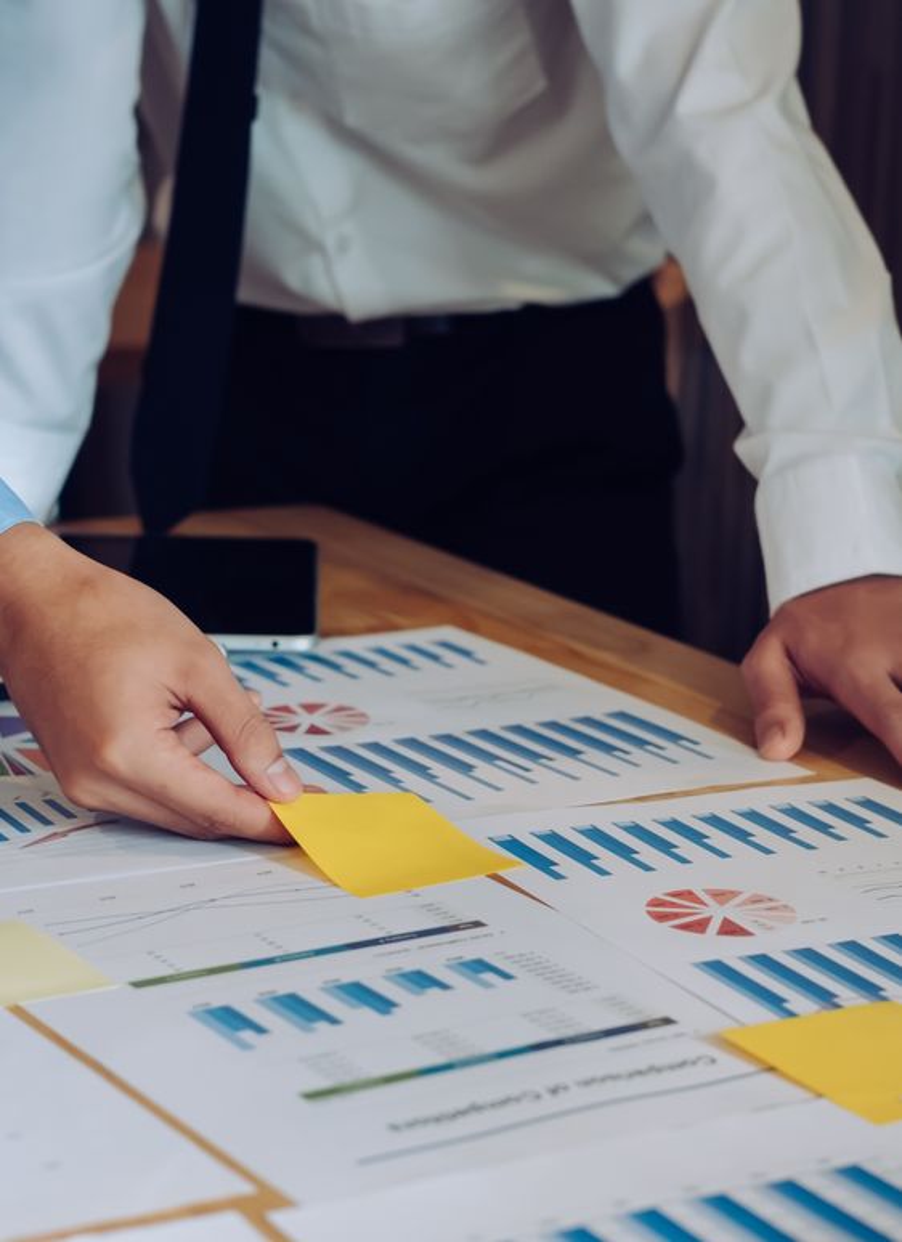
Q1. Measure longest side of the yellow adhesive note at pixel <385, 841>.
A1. Roughly 8.8 cm.

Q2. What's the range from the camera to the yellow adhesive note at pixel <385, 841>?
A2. Roughly 108.3 cm.

